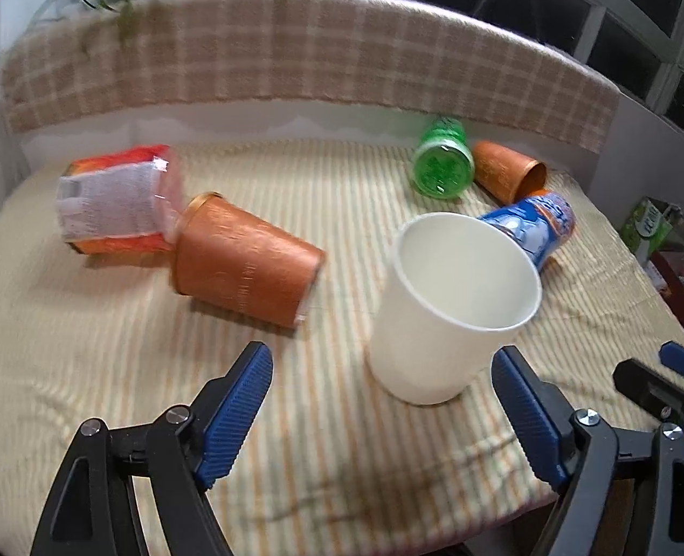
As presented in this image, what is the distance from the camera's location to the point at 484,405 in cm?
19.3

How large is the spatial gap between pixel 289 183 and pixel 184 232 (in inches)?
6.77

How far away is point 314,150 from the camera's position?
1.236ft

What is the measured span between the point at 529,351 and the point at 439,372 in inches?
4.67

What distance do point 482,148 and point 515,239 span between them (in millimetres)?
187

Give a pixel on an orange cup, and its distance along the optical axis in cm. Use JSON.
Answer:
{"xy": [242, 265], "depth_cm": 18.0}

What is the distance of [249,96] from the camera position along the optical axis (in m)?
0.324

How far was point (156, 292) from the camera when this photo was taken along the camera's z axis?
0.729ft

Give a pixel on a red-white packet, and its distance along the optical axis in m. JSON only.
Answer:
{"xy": [112, 200], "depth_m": 0.190}

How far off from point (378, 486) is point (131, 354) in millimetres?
175

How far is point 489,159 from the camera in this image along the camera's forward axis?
0.336m

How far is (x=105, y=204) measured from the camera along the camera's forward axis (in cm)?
18.9

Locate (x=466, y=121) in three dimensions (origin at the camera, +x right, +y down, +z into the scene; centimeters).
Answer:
(16.0, -20.6, 37.9)

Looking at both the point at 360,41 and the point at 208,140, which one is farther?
the point at 208,140

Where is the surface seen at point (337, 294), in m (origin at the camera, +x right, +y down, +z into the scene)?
(-0.003, 0.012, 0.243)

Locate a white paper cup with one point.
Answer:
(447, 308)

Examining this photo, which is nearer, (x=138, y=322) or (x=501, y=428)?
(x=501, y=428)

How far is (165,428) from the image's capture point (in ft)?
0.232

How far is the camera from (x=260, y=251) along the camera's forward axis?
183mm
